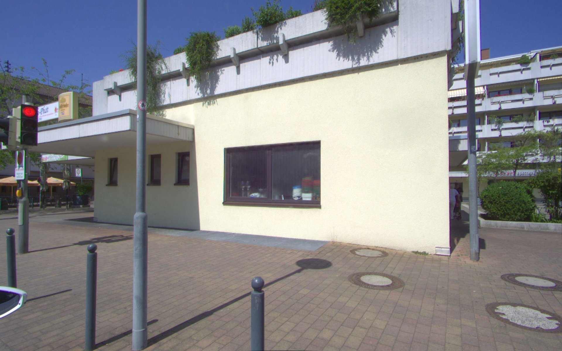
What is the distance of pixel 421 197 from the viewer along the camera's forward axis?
5847mm

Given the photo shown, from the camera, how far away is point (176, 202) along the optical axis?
29.6ft

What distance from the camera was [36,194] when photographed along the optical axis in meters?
33.1

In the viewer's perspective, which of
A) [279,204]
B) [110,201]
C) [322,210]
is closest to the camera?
[322,210]

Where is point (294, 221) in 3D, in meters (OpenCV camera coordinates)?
(0.33, 0.98, 7.16)

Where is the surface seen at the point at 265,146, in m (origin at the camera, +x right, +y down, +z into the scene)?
(-0.42, -0.90, 7.68)

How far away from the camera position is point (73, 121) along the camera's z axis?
8.19 m

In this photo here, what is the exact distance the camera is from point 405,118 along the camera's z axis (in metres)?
6.02

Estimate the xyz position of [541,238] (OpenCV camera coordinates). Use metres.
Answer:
(7.28, 1.55, 8.05)

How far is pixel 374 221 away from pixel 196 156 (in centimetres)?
551

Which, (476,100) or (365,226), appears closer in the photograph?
(476,100)

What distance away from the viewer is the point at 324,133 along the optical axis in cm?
683

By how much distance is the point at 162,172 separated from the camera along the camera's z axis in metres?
9.48

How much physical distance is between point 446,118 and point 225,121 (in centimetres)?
551

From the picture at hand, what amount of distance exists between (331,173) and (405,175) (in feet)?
5.23

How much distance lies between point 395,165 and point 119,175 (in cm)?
946

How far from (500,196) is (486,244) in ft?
14.0

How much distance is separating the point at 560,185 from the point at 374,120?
818 centimetres

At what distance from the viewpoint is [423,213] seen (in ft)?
19.1

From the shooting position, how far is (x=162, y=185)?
31.0 ft

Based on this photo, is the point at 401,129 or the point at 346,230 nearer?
the point at 401,129

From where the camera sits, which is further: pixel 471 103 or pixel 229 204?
pixel 229 204

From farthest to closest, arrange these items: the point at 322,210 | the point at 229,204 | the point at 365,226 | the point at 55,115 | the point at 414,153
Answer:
the point at 55,115 → the point at 229,204 → the point at 322,210 → the point at 365,226 → the point at 414,153
